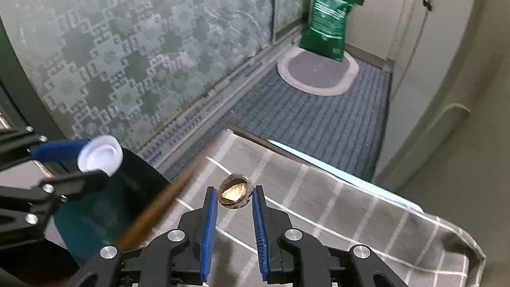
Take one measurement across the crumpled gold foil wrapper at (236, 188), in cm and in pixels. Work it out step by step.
Actual size ≈ 2.1 cm
Edges: (226, 207), (244, 176)
Apparent size = √((244 − 226)² + (207 − 176)²) = 36 px
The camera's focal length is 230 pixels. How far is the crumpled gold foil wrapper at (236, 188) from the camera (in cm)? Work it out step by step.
Distance = focal length × actual size ÷ apparent size = 230 × 2.1 ÷ 36 = 13.4 cm
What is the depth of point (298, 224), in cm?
15.8
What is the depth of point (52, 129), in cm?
34.1
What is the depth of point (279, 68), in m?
1.06
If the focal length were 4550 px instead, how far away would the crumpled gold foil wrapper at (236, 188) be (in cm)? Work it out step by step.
Distance = focal length × actual size ÷ apparent size = 4550 × 2.1 ÷ 36 = 265.4 cm
